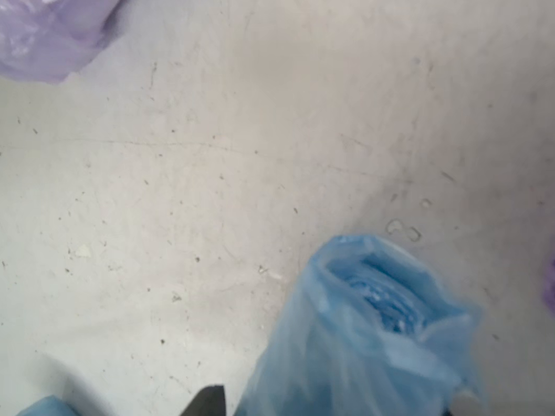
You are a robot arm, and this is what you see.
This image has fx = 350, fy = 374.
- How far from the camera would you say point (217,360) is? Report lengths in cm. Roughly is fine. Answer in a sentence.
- The distance between the lens and point (217,360) is 13 cm.
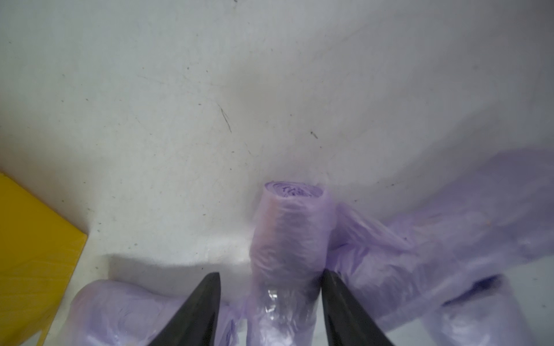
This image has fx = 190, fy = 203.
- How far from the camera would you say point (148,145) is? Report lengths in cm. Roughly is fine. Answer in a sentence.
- The distance between the lens and point (148,145) is 12 cm.
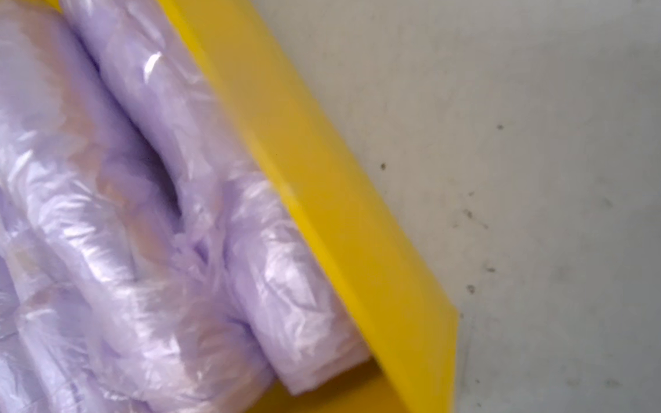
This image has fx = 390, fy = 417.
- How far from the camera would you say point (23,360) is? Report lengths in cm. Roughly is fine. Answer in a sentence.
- The distance between the lens and point (23,360) is 10 cm.
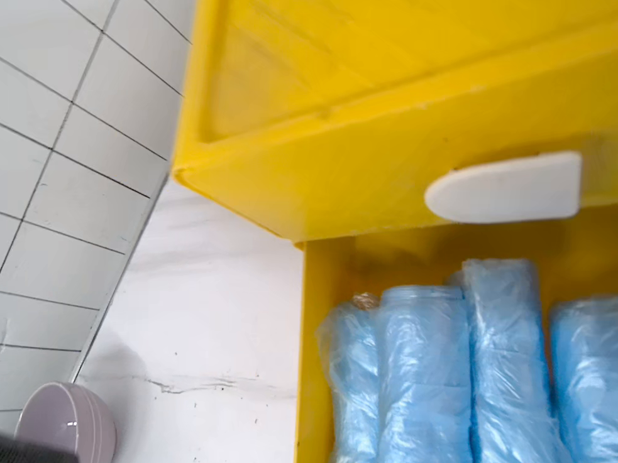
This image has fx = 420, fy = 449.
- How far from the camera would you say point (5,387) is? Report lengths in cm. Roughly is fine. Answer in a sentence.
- The distance between the lens and point (5,387) is 50 cm.
